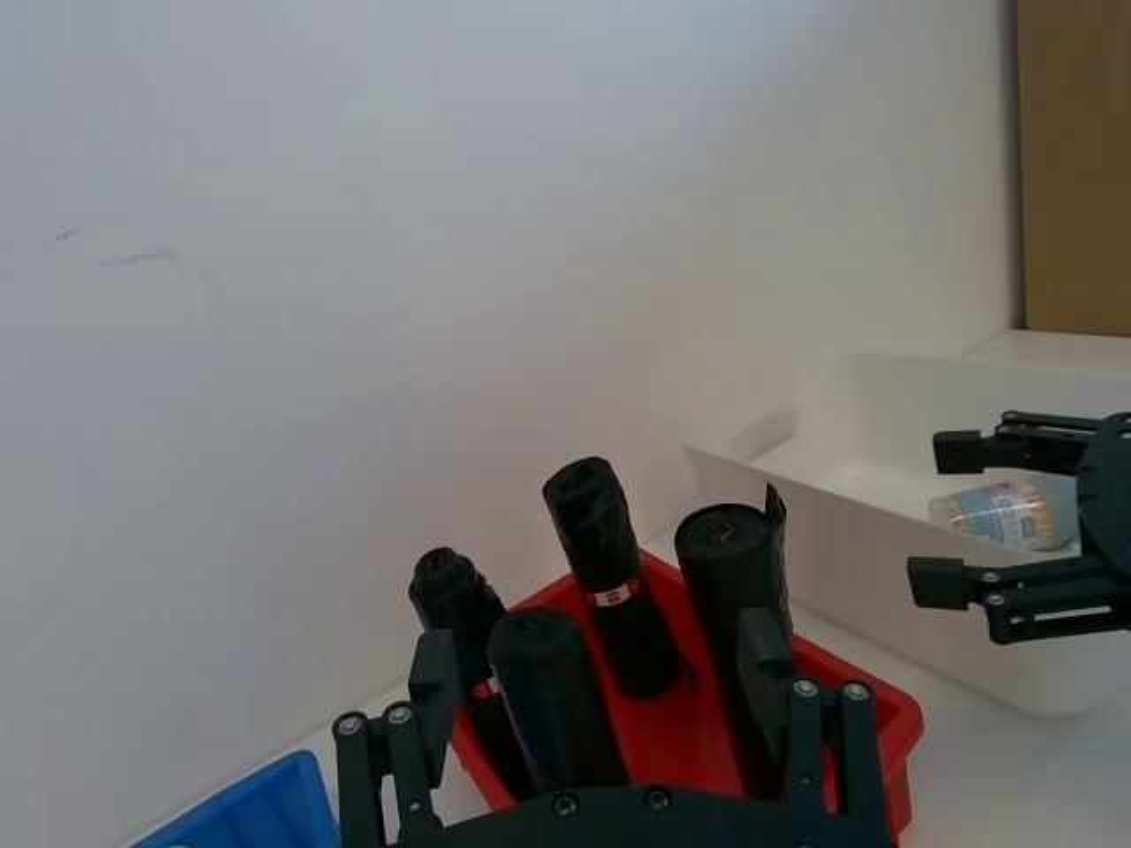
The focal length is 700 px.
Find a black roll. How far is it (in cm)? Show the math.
Pixel: (584, 495)
Edges: (581, 590), (643, 567)
Apparent span = √((643 − 581)² + (590 − 567)²) = 66 px
Actual span ≈ 4.0 cm
Depth = focal length × actual span ÷ apparent span = 700 × 4.0 ÷ 66 = 42.4 cm
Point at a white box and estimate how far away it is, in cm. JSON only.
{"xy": [838, 433], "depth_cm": 62.0}
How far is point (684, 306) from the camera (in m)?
0.609
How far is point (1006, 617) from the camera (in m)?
0.224
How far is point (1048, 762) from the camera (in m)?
0.345
